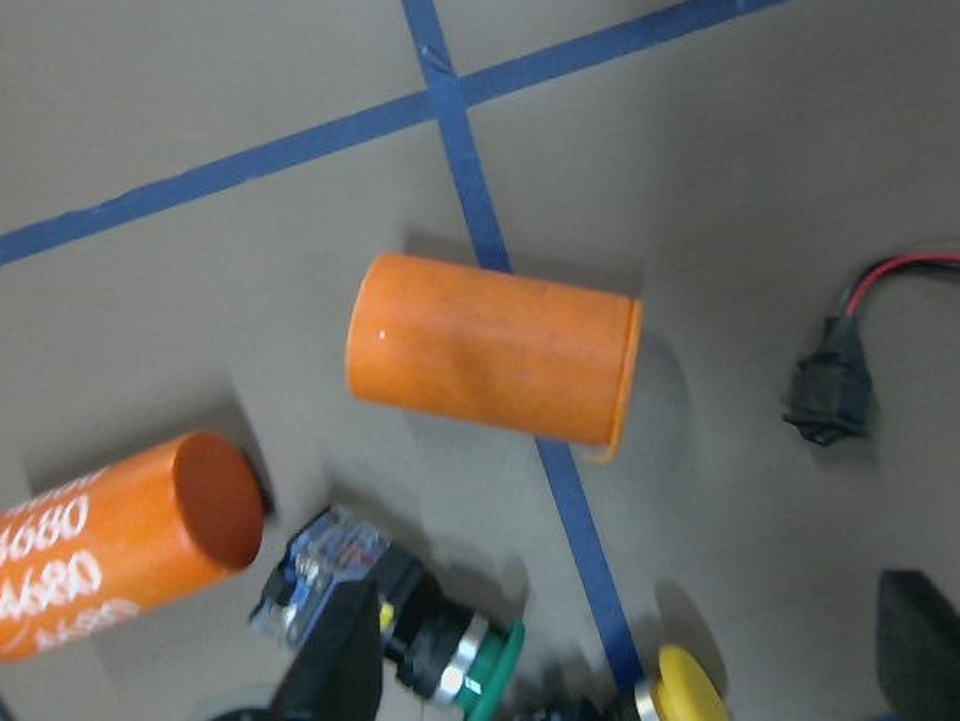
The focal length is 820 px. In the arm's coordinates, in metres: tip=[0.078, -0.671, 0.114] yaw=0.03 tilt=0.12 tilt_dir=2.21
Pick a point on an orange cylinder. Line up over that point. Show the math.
Orange cylinder: at (164, 523)
Spot straight below the gripper: (621, 467)
Offset right in the picture ≈ -0.132 m
Offset up in the picture ≈ -0.005 m
Picture right, in the arm's axes = (cos(yaw), sin(yaw)) = (cos(0.03), sin(0.03)) = (1.000, 0.030)
Picture up, in the arm's axes = (-sin(yaw), cos(yaw)) = (-0.030, 1.000)
Move = offset right · picture right + offset up · picture up = -0.132 · (1.000, 0.030) + (-0.005) · (-0.030, 1.000) = (-0.132, -0.009) m
Target = tip + move = (0.078, -0.671) + (-0.132, -0.009) = (-0.054, -0.680) m
Distance to move = √((-0.132)² + (-0.009)²) = 0.132 m
Lined up to begin with (within 0.02 m)? 0.132 ≥ 0.02, so no
